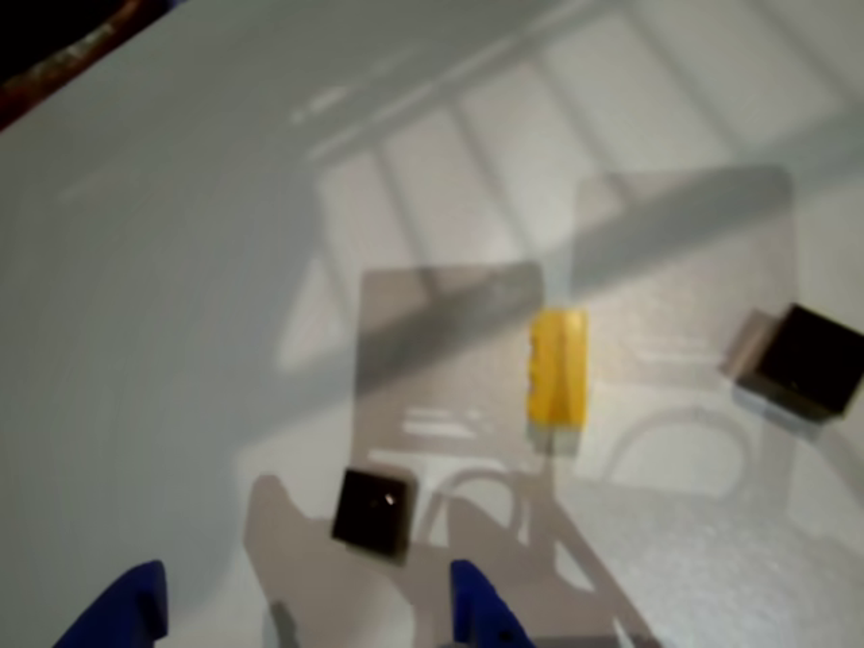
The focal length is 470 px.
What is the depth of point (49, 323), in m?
0.181
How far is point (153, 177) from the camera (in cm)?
17.9
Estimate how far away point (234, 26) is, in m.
0.183
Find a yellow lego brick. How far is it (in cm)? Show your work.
Position in the image: (569, 388)
Edges: (529, 368), (586, 368)
Size in the image = 586 - 529 = 57 px
Physical size ≈ 1.2 cm
Depth = focal length * physical size / size in the image = 470 * 1.2 / 57 = 9.9 cm
